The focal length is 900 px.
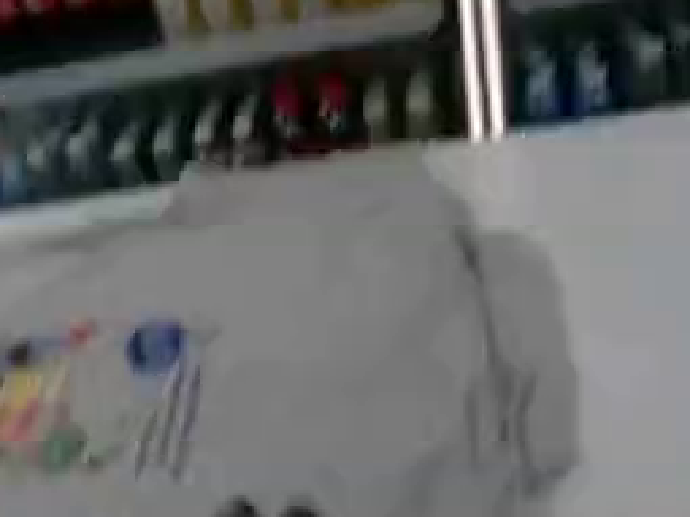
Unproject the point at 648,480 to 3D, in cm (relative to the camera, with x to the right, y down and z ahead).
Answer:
(13.0, 9.6, 39.2)

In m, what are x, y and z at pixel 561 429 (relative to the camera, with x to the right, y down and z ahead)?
(0.100, 0.080, 0.423)

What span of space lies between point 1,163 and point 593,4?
947 millimetres

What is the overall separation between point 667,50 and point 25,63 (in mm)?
953

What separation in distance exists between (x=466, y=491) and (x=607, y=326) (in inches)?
6.24

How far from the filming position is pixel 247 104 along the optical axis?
1397 millimetres

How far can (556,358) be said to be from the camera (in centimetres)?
47.2

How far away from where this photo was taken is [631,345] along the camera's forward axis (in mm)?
485

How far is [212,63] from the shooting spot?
4.461 feet

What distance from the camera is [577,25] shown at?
4.558 ft

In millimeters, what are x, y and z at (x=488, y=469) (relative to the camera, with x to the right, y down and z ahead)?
(63, 94, 400)

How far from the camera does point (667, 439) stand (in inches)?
16.35

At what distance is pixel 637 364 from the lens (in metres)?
0.470

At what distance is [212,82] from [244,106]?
7.9 centimetres

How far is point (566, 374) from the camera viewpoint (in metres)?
0.460

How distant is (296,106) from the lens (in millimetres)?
1386

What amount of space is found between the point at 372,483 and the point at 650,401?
0.145m

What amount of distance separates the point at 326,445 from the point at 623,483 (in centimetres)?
13.3
